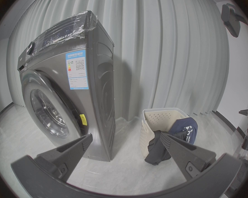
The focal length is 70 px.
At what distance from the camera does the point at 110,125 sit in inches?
18.53

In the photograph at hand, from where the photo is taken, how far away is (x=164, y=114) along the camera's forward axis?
1.931 ft

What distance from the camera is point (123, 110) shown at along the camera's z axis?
0.905 metres

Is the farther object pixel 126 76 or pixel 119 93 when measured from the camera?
pixel 119 93

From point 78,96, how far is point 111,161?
0.581 m

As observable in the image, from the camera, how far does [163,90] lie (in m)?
0.747

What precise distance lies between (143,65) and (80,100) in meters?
0.691

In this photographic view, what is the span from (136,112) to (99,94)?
2.520 feet

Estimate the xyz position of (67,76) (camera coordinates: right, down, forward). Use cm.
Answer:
(-16.9, -6.7, 17.9)

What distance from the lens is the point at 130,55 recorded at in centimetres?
59.4

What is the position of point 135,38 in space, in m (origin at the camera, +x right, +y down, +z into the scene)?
(0.102, -0.531, 0.515)

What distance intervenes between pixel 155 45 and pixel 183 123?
28.23 inches

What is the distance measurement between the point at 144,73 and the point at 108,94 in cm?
50.5

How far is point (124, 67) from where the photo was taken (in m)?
0.687

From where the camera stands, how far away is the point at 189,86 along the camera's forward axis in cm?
72.5

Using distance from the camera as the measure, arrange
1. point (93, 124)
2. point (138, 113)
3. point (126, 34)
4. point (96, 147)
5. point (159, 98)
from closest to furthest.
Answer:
point (93, 124) < point (96, 147) < point (126, 34) < point (159, 98) < point (138, 113)

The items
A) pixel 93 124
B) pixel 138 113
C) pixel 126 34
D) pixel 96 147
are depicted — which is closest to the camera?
pixel 93 124

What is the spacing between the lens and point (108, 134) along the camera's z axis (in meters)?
0.419

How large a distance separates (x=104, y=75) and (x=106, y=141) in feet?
1.156

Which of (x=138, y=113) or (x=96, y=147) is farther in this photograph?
(x=138, y=113)

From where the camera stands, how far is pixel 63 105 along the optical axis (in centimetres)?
17.8

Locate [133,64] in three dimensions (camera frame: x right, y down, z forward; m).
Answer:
(0.084, -0.312, 0.611)

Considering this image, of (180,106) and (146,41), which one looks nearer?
(146,41)
